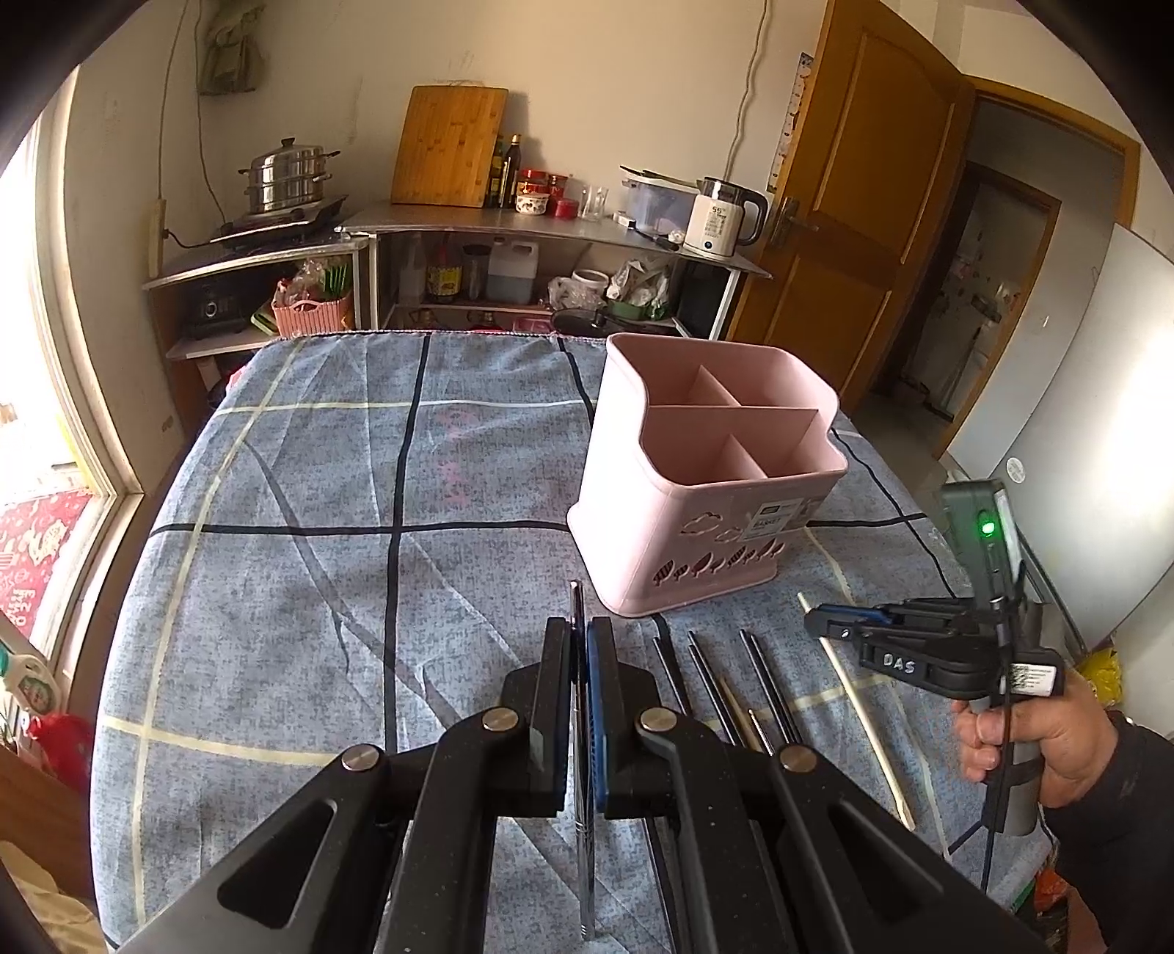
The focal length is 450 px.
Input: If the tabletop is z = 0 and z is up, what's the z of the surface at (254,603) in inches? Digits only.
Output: 0.0
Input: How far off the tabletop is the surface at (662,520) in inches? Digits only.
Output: 3.1
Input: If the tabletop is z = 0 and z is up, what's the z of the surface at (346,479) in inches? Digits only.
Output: 0.0
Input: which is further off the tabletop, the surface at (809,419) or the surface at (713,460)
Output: surface at (809,419)
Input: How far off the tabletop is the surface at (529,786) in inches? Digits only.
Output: 6.1
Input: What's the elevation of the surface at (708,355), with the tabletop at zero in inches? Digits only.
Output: 4.9
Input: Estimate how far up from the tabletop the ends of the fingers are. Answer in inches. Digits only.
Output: 4.6
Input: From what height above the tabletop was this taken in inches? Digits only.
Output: 9.2
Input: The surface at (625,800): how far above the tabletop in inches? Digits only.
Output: 6.1
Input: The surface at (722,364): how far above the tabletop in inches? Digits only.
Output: 4.7
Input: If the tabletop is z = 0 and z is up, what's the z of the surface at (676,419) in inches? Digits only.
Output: 4.3
